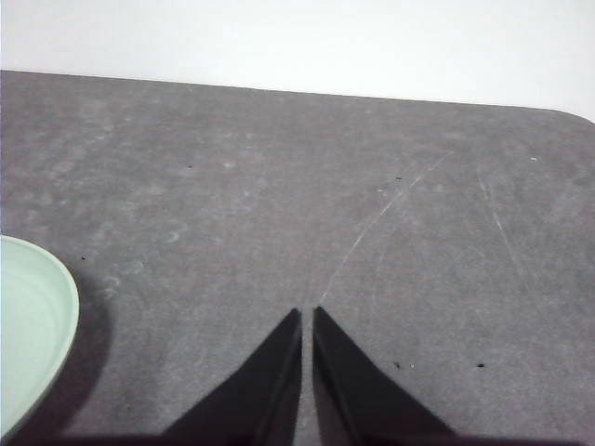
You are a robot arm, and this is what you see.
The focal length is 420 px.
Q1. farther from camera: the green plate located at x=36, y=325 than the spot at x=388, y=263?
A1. No.

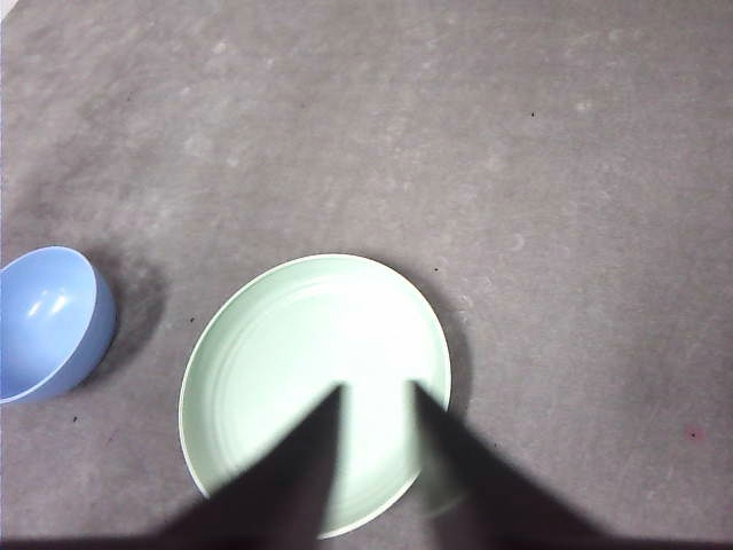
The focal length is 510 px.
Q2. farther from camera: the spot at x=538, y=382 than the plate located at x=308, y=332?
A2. No.

